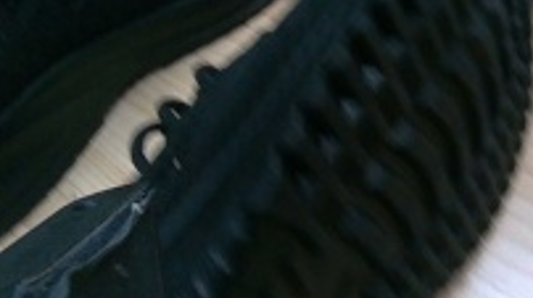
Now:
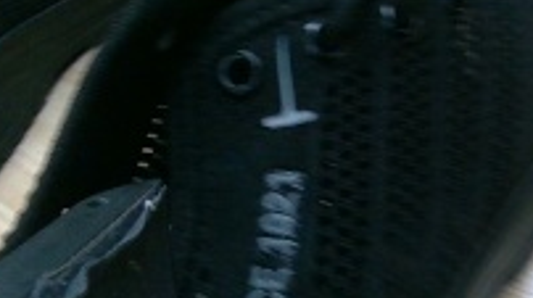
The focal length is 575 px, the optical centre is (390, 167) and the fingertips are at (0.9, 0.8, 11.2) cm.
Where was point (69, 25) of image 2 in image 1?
[145, 46]
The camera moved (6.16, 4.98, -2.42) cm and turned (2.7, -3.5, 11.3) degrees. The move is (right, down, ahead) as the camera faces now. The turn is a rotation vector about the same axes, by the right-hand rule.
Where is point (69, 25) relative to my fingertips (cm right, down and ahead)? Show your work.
Match in image 1: (145, 46)
Lens distortion: small
Without the rotation = (145, 46) rotated by (-2.7, 3.5, -11.3) degrees = (171, 122)
Parallax in x = 171 - 69 = 102 px
Pixels from centre = 171 - 390 = -219 px
Depth = (focal length · move right - pixels from centre · move ahead) / parallax = (575 · 6.16 - (-219) · (-2.42)) / 102 = (3542 - 529.98) / 102 = 3012.02 / 102 = 29.5 cm
Right of the camera ≈ -16.6 cm
Down from the camera ≈ -7.4 cm
From the fingertips = (right, down, depth) - fingertips = (-16.6, -7.4, 29.5) - (0.9, 0.8, 11.2) = (-17.5, -8.2, 18.3) cm
Is that point where the fingertips would close? no
